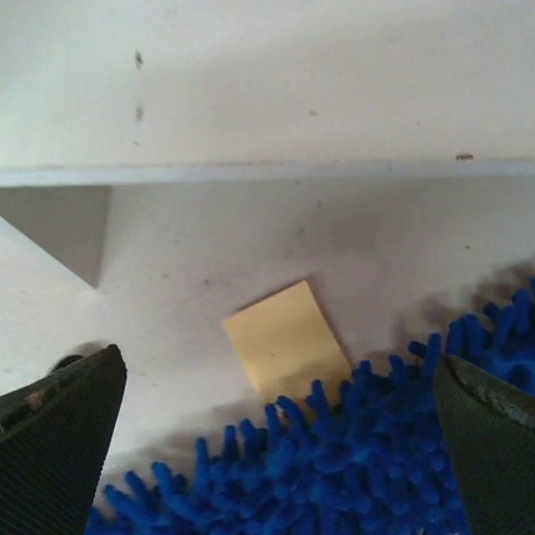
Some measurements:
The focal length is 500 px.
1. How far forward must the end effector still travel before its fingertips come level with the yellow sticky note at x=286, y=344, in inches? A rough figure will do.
About 3 inches.
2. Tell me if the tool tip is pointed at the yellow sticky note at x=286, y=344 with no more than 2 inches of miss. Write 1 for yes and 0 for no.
0
